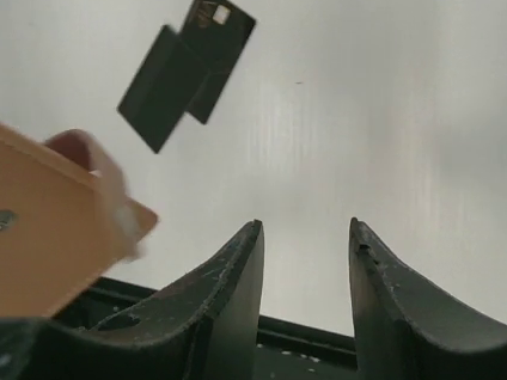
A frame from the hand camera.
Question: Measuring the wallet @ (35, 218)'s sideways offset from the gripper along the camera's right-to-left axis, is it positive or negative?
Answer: positive

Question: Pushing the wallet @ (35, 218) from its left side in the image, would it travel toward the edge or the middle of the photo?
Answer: the middle

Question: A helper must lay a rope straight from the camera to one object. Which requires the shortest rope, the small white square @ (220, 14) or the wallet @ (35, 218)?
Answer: the wallet

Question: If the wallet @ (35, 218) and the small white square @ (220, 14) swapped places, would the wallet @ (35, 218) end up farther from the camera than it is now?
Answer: yes

